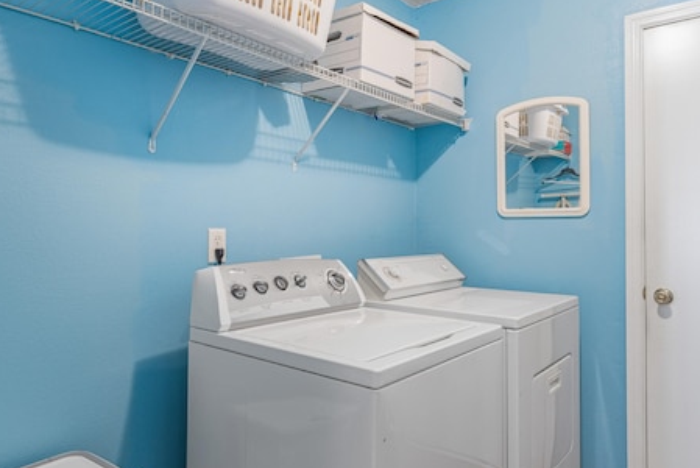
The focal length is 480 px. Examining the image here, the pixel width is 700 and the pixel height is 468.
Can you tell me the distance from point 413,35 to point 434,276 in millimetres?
1122

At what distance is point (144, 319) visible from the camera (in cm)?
150

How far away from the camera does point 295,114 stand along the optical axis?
6.73 feet

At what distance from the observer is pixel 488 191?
8.54ft

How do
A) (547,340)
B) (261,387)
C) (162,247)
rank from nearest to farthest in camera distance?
(261,387), (162,247), (547,340)

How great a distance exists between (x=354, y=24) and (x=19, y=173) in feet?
4.43

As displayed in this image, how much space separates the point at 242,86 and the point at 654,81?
177 cm

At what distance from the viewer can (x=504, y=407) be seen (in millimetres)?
1635

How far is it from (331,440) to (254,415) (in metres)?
0.27

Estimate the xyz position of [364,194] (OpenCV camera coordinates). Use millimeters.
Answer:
(63, -202, 2446)

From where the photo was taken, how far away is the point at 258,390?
51.4 inches

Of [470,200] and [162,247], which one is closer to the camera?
[162,247]

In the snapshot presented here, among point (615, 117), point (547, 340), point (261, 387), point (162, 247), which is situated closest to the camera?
point (261, 387)

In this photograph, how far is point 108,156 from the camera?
1.40 meters

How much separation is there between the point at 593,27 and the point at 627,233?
37.6 inches

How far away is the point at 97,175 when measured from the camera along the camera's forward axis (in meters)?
1.37

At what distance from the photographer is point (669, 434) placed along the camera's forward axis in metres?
2.20

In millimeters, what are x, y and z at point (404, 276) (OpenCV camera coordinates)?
(233, 187, 2170)

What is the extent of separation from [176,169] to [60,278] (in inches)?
20.0

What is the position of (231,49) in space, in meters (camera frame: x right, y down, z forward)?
(-0.38, -0.59, 1.49)

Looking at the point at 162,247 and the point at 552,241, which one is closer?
the point at 162,247

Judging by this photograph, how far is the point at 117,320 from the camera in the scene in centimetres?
143

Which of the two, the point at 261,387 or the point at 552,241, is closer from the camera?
the point at 261,387
